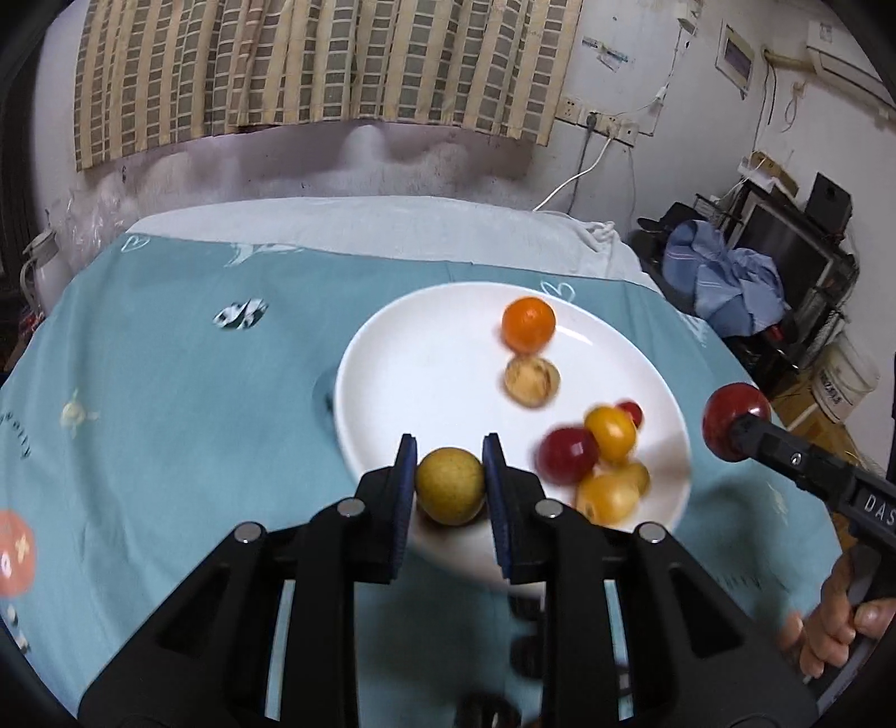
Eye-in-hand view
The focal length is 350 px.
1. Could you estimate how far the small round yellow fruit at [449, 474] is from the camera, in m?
0.112 metres
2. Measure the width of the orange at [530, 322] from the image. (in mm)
47 millimetres
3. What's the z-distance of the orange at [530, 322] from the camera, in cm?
26.6 centimetres
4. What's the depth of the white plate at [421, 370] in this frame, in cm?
25.4 centimetres
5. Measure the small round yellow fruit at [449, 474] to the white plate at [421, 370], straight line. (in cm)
14.7 centimetres
